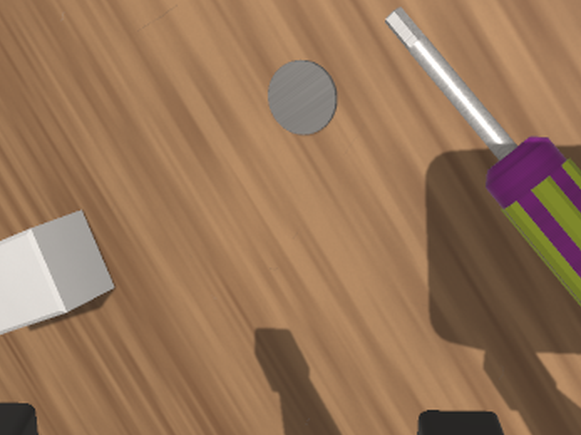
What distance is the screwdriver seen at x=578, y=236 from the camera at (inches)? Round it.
8 inches.
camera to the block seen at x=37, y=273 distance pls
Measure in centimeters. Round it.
26 centimeters.
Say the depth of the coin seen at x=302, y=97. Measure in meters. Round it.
0.24 meters.
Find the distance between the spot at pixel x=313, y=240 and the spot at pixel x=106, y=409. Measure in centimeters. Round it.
11 centimeters.
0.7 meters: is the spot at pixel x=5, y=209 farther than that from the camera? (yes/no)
No.
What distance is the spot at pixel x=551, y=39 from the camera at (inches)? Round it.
8 inches.
